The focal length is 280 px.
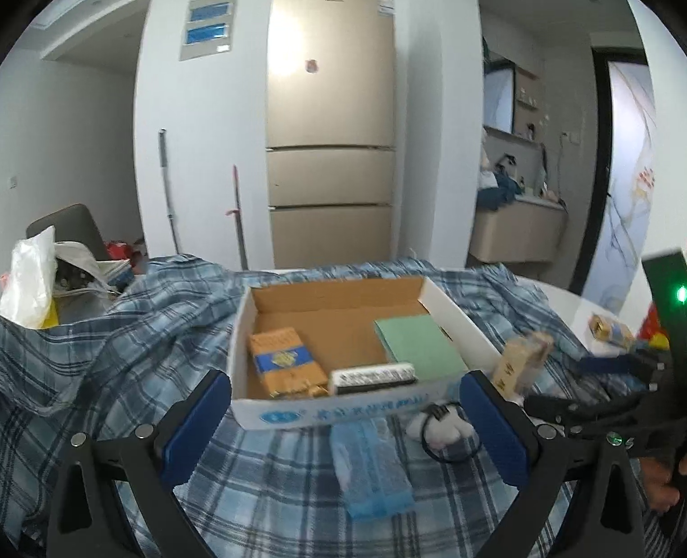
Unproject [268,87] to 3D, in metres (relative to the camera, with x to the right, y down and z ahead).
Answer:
(-0.289, -0.747, 0.862)

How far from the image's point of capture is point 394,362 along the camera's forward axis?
241 millimetres

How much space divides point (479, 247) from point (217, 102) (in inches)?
68.08

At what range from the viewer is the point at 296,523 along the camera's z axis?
0.409ft

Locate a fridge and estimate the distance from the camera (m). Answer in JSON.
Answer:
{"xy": [330, 132], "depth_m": 0.987}

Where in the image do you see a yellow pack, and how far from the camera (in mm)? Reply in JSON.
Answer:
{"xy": [285, 362], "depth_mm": 240}

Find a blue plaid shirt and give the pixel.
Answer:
[98, 371]

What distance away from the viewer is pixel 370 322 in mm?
336

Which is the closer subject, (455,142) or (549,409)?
(549,409)

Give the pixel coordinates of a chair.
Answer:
[67,222]

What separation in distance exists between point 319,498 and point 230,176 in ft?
5.331

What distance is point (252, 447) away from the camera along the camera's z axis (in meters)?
0.177

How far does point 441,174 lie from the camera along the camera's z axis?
3.937 feet

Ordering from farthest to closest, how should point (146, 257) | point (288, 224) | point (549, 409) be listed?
point (146, 257) > point (288, 224) > point (549, 409)

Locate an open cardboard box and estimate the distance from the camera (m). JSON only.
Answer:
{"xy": [346, 405], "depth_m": 0.188}

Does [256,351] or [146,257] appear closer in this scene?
[256,351]

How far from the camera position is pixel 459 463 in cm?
16.4

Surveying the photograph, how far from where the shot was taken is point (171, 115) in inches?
46.86

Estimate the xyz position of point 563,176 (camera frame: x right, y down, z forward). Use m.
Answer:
(1.610, -0.779, 1.448)

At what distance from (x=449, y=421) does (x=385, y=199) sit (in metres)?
1.065

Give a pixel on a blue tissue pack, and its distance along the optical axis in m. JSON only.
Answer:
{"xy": [375, 470], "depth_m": 0.141}

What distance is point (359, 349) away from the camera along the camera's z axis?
0.291 meters

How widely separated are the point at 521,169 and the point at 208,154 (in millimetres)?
2130
